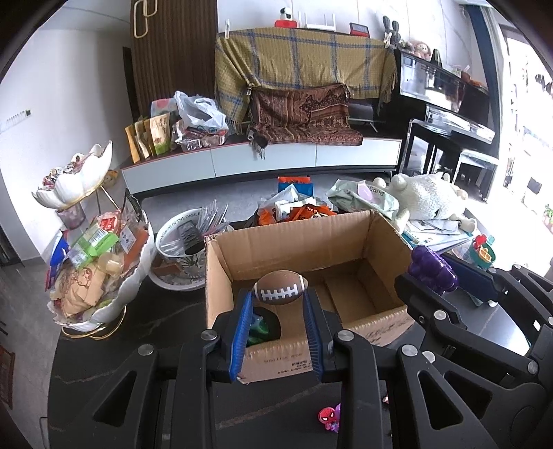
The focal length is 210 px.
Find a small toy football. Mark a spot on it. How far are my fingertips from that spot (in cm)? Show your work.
Where the fingertips would meet: pixel (276, 295), depth: about 13.1 cm
Small toy football: pixel (279, 287), depth: about 11.4 cm
Ahead = object depth - fingertip depth = 11.4 - 13.1 = -1.7 cm
Right of the fingertips: about 0.2 cm
Down from the fingertips: about -0.9 cm
Straight-line distance = sqrt(ahead^2 + right^2 + down^2) = sqrt((-1.7)^2 + 0.2^2 + (-0.9)^2) = 1.9 cm
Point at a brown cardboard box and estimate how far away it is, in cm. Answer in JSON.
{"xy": [352, 258], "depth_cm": 30.1}
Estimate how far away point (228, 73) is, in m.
1.00
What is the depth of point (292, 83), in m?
1.11
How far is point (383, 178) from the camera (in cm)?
143.9
